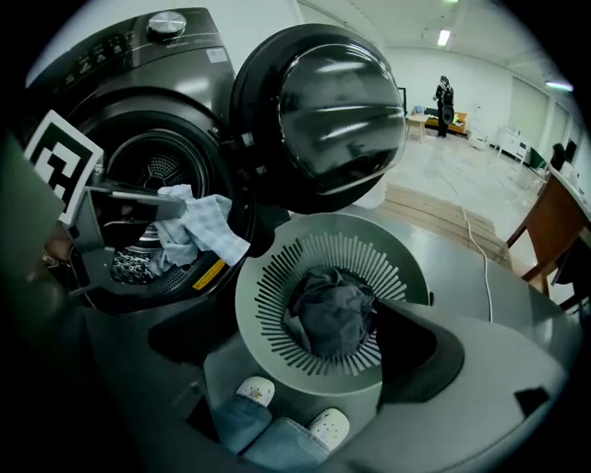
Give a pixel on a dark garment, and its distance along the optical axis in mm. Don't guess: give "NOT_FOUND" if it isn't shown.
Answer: (x=331, y=311), 304 mm
